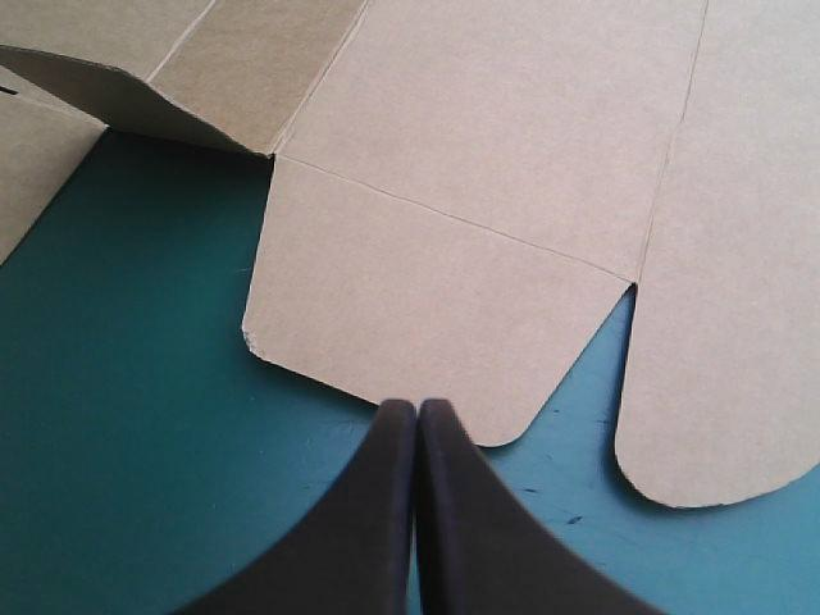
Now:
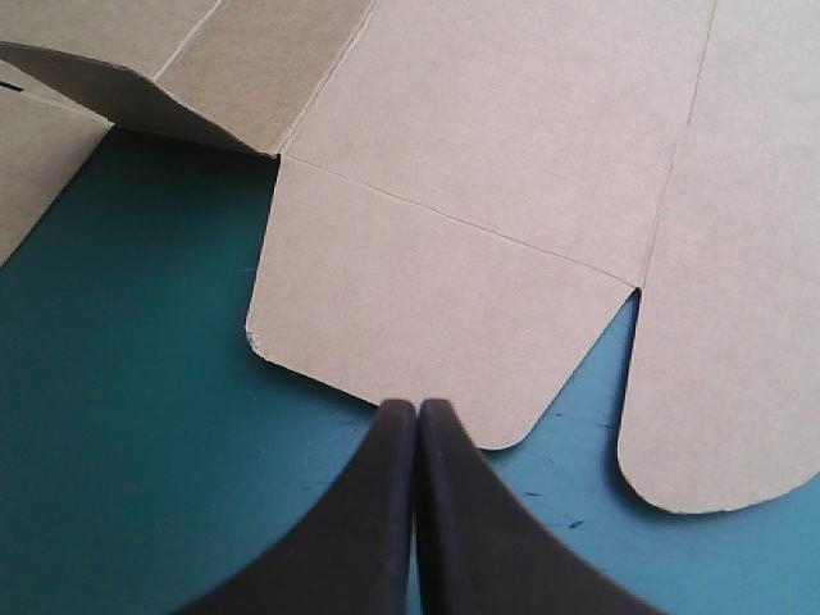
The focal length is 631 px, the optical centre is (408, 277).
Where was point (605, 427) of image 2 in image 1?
[602, 422]
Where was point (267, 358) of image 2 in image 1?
[264, 357]
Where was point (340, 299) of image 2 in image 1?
[336, 298]
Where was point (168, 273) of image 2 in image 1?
[164, 274]
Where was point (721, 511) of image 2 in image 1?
[720, 505]
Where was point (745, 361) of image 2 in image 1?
[741, 355]
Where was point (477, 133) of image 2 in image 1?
[472, 131]
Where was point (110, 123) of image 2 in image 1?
[105, 125]
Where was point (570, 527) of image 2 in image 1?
[569, 523]
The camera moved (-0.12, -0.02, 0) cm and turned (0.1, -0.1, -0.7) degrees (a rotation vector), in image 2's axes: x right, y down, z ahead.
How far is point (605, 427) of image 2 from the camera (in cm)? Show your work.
Same point in image 1: (602, 422)
Lens distortion: small
Corrected for the turn = (602, 422) rotated by (-0.1, 0.1, 0.7) degrees = (601, 426)
Parallax in x = 601 - 605 = -4 px, too small to triangulate
Depth: about 25.5 cm
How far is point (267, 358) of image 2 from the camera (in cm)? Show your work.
Same point in image 1: (264, 357)
Lens distortion: small
Corrected for the turn = (264, 357) rotated by (-0.1, 0.1, 0.7) degrees = (264, 356)
Parallax in x = 264 - 267 = -3 px, too small to triangulate
Depth: about 27.0 cm
